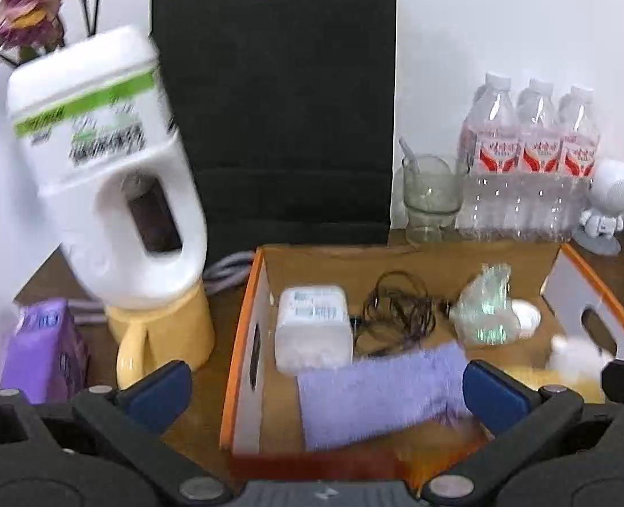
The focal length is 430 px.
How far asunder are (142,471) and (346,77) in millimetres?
402

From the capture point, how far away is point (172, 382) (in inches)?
4.80

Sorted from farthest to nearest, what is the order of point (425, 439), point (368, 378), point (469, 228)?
point (469, 228) > point (368, 378) > point (425, 439)

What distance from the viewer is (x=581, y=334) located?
1.199 ft

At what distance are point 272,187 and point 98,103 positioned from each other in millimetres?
245

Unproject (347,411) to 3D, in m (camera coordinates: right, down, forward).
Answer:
(0.027, 0.123, 0.315)

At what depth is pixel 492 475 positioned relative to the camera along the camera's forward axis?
5.9 cm

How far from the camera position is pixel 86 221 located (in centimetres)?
27.8

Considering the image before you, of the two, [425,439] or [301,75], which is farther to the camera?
[301,75]

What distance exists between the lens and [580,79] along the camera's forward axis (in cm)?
47.2

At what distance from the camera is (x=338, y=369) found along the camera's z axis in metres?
0.358

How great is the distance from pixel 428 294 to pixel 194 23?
0.376 meters

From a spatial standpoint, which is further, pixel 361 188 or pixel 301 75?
pixel 361 188

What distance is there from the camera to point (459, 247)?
1.376ft

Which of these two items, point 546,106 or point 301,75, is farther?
point 546,106

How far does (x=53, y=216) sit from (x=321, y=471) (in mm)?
255

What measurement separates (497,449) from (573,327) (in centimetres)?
39.6

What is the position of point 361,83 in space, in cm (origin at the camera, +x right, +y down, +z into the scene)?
(4.8, -16.9, 39.9)

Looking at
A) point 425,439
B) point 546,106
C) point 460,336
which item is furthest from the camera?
point 546,106

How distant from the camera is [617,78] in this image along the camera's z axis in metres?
0.461

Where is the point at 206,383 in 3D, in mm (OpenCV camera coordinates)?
(-96, 117, 364)

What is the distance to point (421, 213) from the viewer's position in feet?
1.736

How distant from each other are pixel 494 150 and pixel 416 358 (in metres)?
0.291
